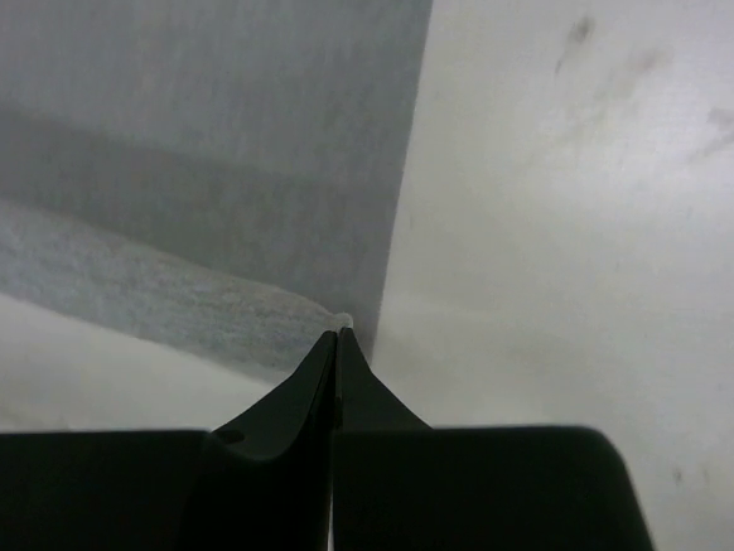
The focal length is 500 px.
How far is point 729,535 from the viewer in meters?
0.217

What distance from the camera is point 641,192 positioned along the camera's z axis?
8.70 inches

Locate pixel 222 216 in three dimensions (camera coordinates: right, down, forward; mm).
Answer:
(-85, -35, 291)

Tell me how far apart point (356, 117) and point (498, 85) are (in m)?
0.073

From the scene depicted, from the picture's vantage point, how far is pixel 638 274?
0.731ft

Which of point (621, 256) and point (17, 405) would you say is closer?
point (621, 256)

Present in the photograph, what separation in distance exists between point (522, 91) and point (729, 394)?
162mm

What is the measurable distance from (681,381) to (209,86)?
11.37 inches

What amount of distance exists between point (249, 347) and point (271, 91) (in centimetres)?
14.7

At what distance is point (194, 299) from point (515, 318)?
0.614ft

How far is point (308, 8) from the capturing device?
0.873ft

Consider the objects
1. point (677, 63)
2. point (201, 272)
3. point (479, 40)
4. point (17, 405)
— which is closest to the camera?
point (677, 63)

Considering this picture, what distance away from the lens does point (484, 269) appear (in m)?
0.244

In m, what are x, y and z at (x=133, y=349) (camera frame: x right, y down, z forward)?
(-0.154, 0.049, 0.321)

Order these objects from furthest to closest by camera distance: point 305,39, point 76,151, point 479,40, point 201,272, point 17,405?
point 17,405, point 76,151, point 201,272, point 305,39, point 479,40

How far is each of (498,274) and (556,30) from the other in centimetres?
11.5

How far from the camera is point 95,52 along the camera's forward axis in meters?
0.317

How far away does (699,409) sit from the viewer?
21.8 centimetres

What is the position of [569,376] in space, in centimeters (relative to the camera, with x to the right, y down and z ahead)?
(9.5, 4.8, 23.5)

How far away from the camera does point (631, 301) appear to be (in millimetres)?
225

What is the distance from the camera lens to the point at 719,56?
0.209 meters

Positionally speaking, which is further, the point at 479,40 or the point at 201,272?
the point at 201,272

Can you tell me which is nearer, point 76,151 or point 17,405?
point 76,151
